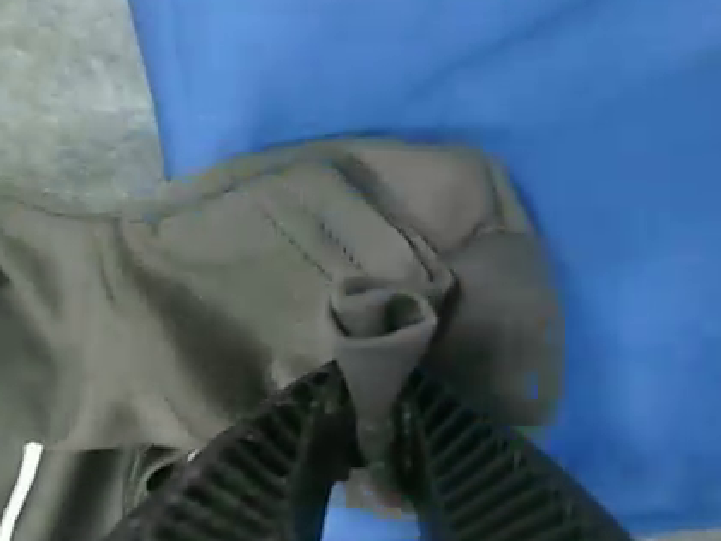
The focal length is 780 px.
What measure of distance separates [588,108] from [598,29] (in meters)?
0.016

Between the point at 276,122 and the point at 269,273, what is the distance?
0.032 m

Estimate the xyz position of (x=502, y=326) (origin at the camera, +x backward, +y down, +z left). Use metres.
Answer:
(-0.160, 0.012, -0.030)

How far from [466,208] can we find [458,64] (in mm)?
30

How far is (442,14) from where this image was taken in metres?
0.157

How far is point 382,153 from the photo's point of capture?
0.160m

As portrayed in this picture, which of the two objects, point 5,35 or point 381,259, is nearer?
point 381,259

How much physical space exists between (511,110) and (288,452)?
0.091 m

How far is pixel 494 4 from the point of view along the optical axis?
0.508 feet

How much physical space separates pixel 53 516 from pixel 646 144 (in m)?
0.162

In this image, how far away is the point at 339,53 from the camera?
0.529ft

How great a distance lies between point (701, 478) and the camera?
0.590 feet

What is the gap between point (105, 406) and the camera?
0.178 meters

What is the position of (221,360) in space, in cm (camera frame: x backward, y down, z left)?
(-17.2, 2.0, 3.0)

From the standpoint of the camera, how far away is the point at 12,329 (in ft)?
0.593

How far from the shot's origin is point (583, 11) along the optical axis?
0.154 metres

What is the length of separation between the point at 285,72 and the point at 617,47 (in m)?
0.068

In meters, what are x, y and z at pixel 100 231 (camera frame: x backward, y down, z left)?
(-0.171, -0.008, 0.055)

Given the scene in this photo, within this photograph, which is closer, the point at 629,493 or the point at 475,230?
the point at 475,230

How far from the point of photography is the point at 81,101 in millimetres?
185

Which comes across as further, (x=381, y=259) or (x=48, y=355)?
(x=48, y=355)
